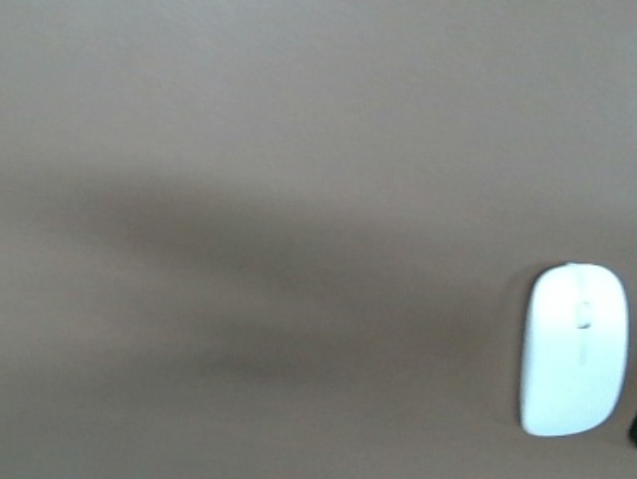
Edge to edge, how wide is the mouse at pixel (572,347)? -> about 6.4 cm
